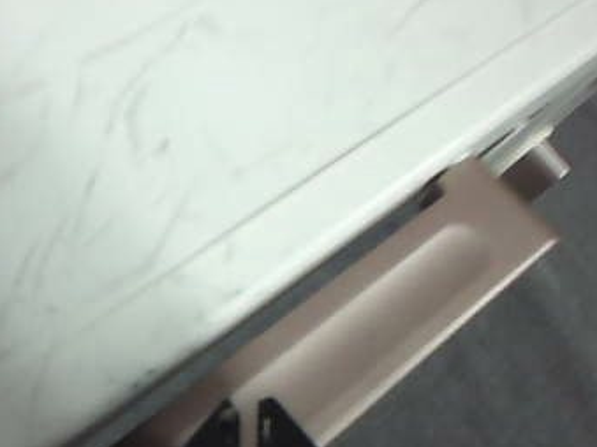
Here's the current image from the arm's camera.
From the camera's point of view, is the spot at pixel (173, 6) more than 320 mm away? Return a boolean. false
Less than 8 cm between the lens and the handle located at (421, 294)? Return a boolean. false
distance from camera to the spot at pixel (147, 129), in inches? That's 5.7 in.
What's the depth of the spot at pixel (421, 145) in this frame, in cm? Maybe 16.1 cm.
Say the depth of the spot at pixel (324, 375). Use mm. It's about 147 mm away.
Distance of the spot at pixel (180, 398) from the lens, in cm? Depth: 13.8 cm.
